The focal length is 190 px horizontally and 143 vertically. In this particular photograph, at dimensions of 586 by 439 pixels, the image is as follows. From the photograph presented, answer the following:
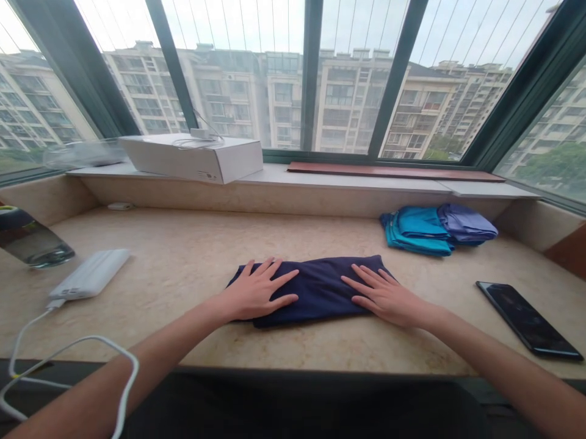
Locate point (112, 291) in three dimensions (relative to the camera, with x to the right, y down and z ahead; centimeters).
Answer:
(-37.4, 19.7, 44.5)

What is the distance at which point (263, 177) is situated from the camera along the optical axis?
677 millimetres

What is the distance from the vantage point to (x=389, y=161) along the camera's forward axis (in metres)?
0.810

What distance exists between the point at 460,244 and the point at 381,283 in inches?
15.08

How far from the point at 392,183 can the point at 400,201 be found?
8.6 cm

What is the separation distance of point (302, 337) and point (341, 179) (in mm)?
582

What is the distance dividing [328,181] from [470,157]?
703 mm

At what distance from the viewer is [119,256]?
0.509m

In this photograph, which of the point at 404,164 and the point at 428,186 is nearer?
the point at 428,186

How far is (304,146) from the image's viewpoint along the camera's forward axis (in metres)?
0.810

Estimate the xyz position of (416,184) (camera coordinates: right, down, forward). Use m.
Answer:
(0.421, -0.158, 0.621)

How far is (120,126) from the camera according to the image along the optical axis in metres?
0.805

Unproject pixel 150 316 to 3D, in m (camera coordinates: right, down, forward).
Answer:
(-0.258, 0.234, 0.384)

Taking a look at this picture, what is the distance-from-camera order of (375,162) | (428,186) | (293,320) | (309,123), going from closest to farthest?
(293,320)
(428,186)
(309,123)
(375,162)

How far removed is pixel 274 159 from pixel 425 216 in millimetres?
616

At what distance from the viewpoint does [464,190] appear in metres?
0.581

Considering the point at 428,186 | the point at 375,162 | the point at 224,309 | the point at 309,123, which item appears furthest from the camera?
the point at 375,162

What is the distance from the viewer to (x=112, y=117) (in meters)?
0.779

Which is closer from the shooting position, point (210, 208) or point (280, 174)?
point (280, 174)

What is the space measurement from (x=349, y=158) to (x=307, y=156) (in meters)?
0.177

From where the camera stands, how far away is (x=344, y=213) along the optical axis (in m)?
0.701

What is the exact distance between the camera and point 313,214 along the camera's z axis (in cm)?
72.0

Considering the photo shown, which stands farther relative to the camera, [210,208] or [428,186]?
[210,208]
